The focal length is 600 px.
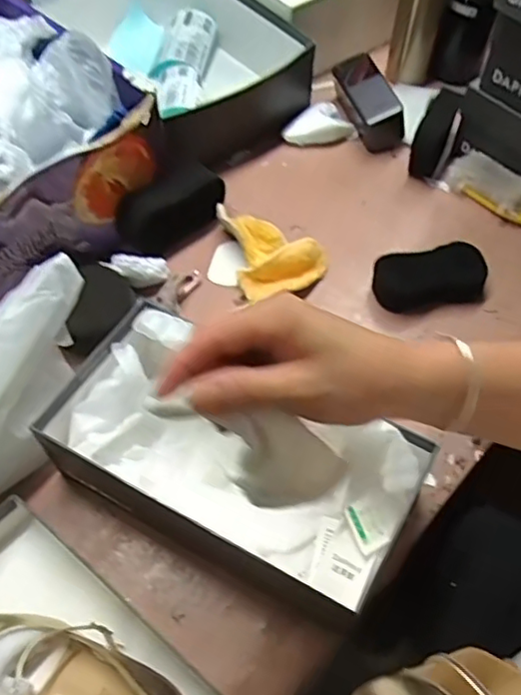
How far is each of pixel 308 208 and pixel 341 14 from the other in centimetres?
32.8

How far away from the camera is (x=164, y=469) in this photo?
20.94 inches

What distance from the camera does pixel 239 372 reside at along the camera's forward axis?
0.306 meters

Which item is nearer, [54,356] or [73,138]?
[54,356]

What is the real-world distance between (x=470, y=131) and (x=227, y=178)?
0.308 meters

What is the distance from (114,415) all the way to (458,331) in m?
0.373

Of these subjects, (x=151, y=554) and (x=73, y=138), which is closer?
(x=151, y=554)

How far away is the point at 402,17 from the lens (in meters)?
0.832

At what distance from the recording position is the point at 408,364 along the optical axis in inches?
12.28

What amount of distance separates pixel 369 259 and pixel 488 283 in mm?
137

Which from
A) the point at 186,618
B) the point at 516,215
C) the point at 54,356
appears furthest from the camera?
the point at 516,215

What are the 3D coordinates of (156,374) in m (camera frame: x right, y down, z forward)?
(-0.103, 0.030, 0.610)

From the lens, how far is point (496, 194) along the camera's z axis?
2.427ft

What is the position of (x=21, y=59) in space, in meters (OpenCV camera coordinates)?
(-0.248, -0.296, 0.687)

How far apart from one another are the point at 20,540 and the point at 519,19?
0.693 m

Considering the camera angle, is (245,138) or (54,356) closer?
(54,356)

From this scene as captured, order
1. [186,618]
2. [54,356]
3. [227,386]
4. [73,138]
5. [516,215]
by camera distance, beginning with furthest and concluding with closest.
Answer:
[516,215]
[73,138]
[54,356]
[186,618]
[227,386]

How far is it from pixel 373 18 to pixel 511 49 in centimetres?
27.6

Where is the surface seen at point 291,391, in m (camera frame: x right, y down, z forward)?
(0.016, 0.023, 0.299)

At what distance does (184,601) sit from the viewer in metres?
0.492

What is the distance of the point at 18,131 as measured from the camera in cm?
62.2

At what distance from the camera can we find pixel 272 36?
2.710 ft

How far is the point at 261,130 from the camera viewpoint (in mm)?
807
